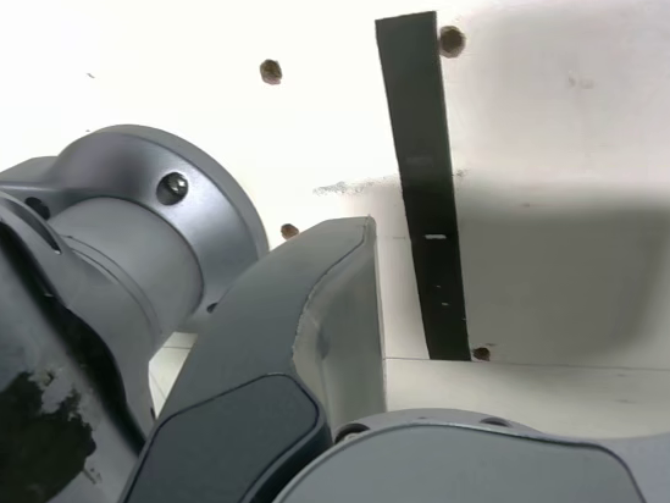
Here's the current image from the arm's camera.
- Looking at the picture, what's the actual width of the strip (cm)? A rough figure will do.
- Around 2 centimeters across.
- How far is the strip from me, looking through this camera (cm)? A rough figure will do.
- Maybe 15 centimeters.
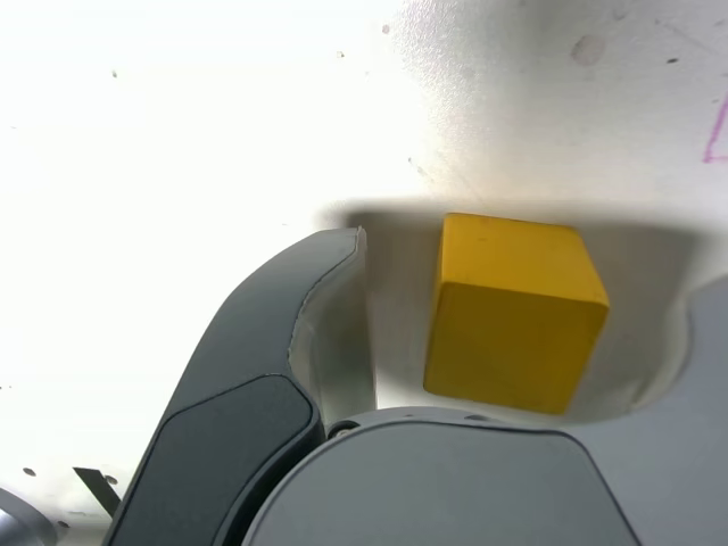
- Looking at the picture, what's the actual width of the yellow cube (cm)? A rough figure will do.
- Around 4 centimeters across.
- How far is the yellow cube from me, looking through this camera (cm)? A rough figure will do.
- Maybe 11 centimeters.
